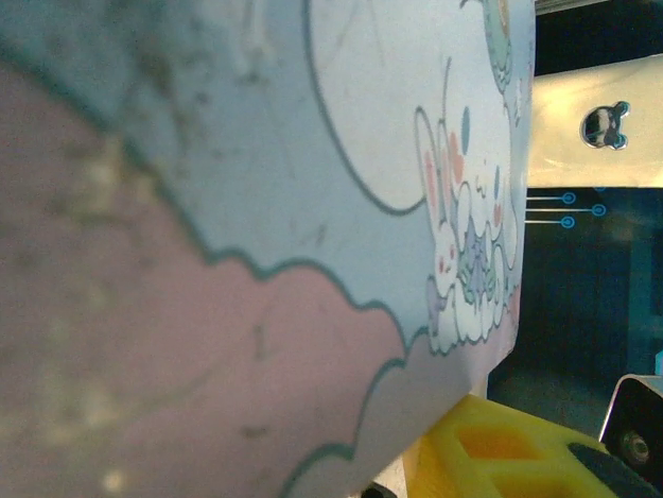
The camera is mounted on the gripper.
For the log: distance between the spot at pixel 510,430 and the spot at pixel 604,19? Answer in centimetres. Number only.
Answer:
76.9
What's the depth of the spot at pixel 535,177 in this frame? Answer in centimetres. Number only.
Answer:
46.5
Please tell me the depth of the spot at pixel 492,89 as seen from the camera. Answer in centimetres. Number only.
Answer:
8.8
